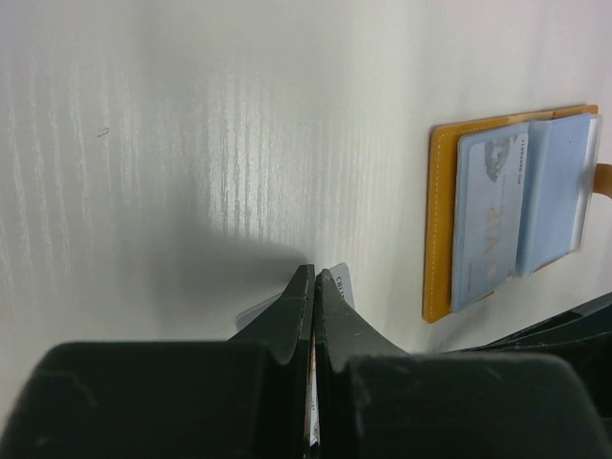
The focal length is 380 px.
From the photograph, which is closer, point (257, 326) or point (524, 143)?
point (257, 326)

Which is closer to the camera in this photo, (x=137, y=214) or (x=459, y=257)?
(x=137, y=214)

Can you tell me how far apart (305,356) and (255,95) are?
0.09 meters

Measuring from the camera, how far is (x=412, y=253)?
18.4 centimetres

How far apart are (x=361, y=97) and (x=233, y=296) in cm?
8.9

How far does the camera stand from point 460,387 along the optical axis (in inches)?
1.23

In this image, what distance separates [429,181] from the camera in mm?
176

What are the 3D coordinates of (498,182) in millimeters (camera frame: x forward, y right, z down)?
(194, 100, -24)

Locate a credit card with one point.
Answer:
(340,283)

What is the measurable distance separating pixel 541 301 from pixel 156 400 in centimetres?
31.9

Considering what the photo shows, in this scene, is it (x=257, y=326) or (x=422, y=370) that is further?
(x=257, y=326)

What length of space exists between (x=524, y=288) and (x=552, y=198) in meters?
0.07

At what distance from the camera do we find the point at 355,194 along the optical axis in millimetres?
155

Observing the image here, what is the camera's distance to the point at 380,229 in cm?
16.8

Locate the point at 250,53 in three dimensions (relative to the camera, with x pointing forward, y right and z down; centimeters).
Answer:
(11.7, -1.7, -5.5)

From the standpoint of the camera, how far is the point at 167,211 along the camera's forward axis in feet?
0.38

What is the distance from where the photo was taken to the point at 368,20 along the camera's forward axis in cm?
13.7

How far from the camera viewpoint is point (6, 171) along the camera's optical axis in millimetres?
92
